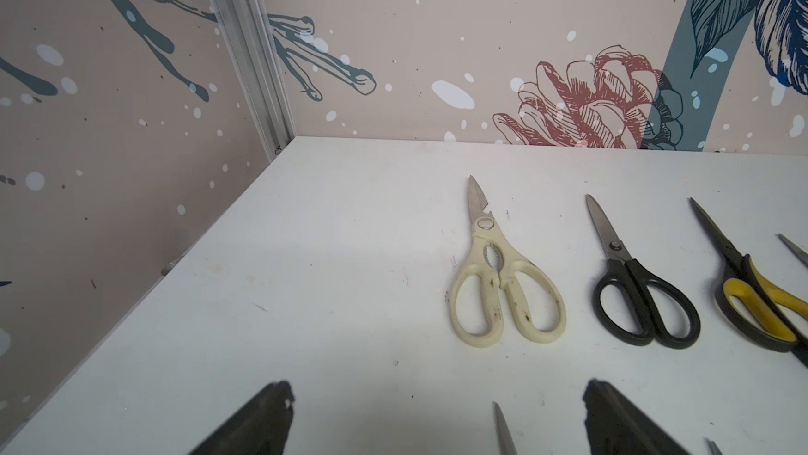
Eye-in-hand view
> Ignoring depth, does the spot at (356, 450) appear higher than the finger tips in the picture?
No.
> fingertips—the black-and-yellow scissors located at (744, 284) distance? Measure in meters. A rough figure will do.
0.28m.
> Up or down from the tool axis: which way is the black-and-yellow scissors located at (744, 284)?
Down.
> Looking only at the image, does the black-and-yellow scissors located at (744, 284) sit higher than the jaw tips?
Yes.
